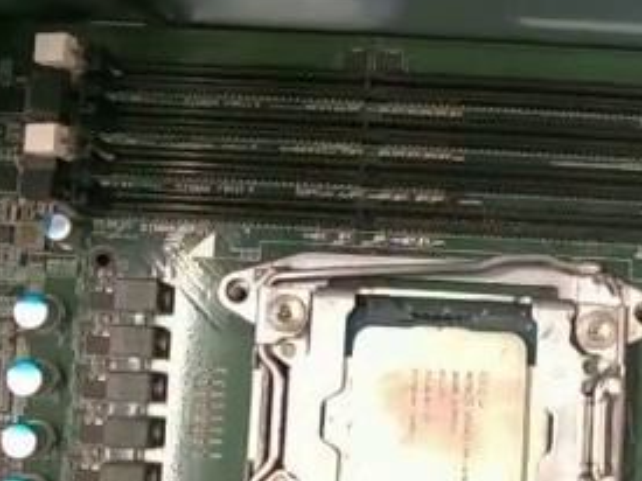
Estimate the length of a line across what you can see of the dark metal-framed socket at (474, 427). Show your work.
Real span ≈ 8.5 cm
Edges: (251, 417), (624, 434)
Apparent span = √((624 − 251)² + (434 − 417)²) = 373 px
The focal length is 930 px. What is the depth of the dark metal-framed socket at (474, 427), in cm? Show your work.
Distance = focal length × real span / apparent span = 930 × 8.5 / 373 = 21.2 cm
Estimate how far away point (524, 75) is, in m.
0.221
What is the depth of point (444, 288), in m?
0.216
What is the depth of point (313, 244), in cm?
21.8
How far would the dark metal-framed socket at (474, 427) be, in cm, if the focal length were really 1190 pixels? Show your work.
Distance = focal length × real span / apparent span = 1190 × 8.5 / 373 = 27.1 cm
